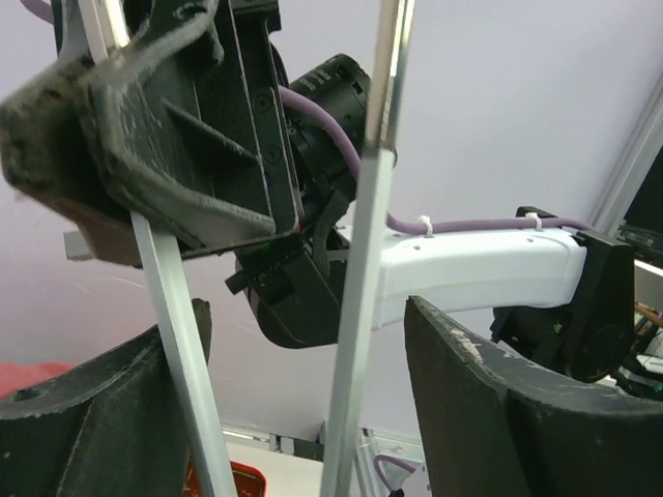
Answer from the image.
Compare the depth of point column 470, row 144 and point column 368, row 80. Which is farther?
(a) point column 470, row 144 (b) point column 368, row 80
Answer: (a)
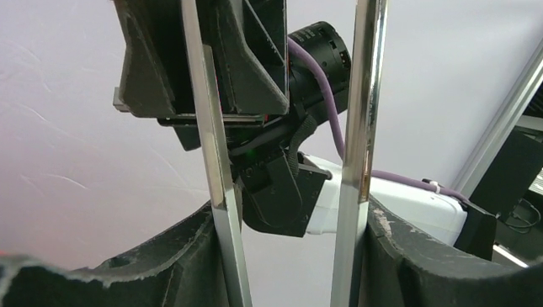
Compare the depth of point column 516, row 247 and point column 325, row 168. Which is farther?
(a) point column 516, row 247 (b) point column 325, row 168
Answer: (a)
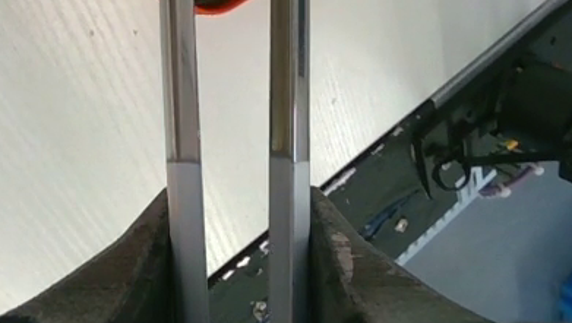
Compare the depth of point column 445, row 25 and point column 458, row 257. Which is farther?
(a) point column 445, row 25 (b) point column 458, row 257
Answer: (b)
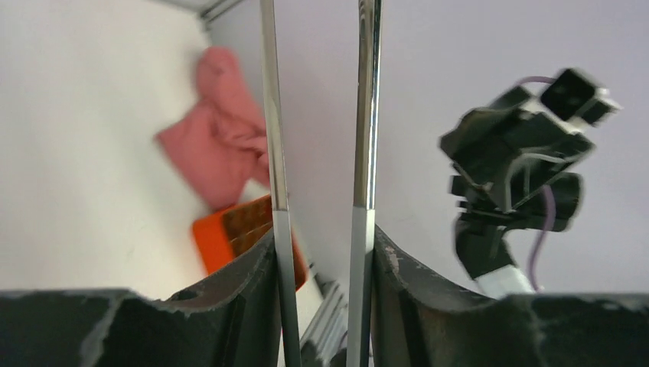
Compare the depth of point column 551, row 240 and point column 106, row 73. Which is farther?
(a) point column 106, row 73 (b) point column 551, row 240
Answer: (b)
